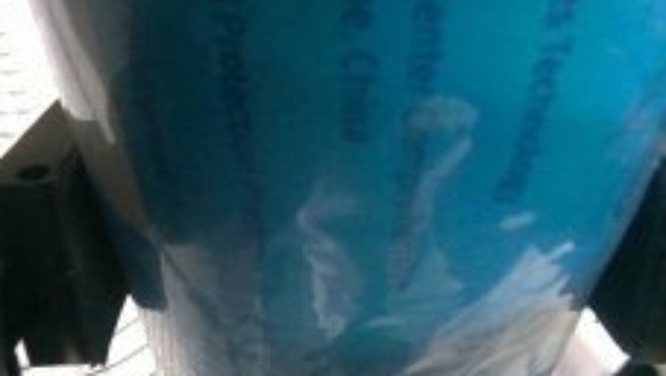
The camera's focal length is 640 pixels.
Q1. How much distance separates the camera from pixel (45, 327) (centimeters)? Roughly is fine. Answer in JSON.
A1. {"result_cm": 8}

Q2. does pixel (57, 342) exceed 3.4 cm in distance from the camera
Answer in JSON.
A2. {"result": true}

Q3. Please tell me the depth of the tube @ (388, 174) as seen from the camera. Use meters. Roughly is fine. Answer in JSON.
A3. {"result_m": 0.06}

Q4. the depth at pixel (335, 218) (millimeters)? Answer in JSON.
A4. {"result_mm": 58}

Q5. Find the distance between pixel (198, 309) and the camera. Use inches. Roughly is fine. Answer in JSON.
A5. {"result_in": 3}

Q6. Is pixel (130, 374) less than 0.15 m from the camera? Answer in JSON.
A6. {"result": false}

